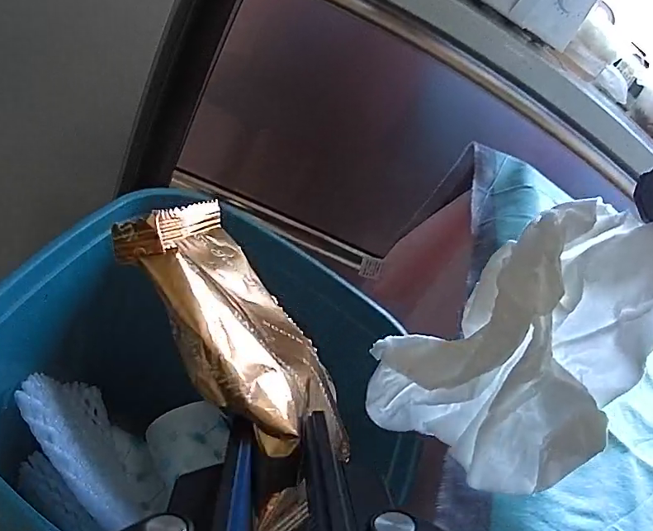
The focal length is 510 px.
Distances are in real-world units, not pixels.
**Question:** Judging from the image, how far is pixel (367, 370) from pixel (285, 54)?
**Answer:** 41.9 centimetres

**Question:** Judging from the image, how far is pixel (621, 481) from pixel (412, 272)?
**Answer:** 30.9 centimetres

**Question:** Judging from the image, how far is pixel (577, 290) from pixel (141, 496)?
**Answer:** 29.0 centimetres

